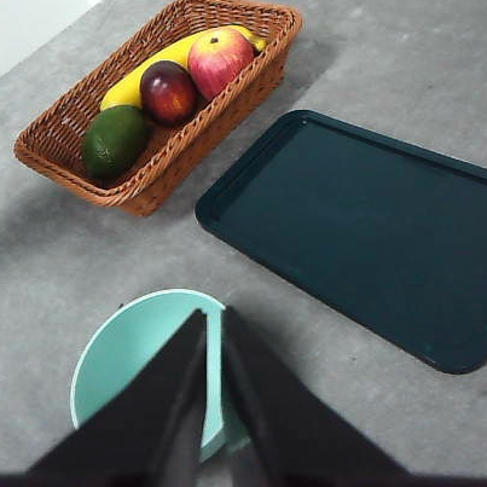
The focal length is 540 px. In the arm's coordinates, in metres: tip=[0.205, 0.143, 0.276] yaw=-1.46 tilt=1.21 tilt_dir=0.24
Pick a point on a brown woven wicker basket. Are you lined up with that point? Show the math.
Brown woven wicker basket: at (226, 119)
Spot straight below the gripper: below the image
Gap right in the image ≈ -0.054 m
Gap up in the image ≈ 0.375 m
Image right, in the arm's axes = (cos(yaw), sin(yaw)) = (cos(-1.46), sin(-1.46)) = (0.111, -0.994)
Image up, in the arm's axes = (-sin(yaw), cos(yaw)) = (0.994, 0.111)
Move = gap right * image right + gap up * image up = -0.054 * (0.111, -0.994) + 0.375 * (0.994, 0.111) = (0.367, 0.095) m
New position = tip + move = (0.205, 0.143) + (0.367, 0.095) = (0.572, 0.238) m
Length of the move = sqrt(0.367^2 + 0.095^2) = 0.379 m
Lined up (within 0.02 m)? 0.379 >= 0.02, so no
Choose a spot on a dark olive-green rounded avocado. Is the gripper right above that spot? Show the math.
Dark olive-green rounded avocado: at (114, 140)
Spot straight below the gripper: below the image
Gap right in the image ≈ -0.163 m
Gap up in the image ≈ 0.357 m
Image right, in the arm's axes = (cos(yaw), sin(yaw)) = (cos(-1.46), sin(-1.46)) = (0.111, -0.994)
Image up, in the arm's axes = (-sin(yaw), cos(yaw)) = (0.994, 0.111)
Move = gap right * image right + gap up * image up = -0.163 * (0.111, -0.994) + 0.357 * (0.994, 0.111) = (0.337, 0.202) m
New position = tip + move = (0.205, 0.143) + (0.337, 0.202) = (0.542, 0.345) m
Length of the move = sqrt(0.337^2 + 0.202^2) = 0.393 m
Lined up (within 0.02 m)? 0.393 >= 0.02, so no
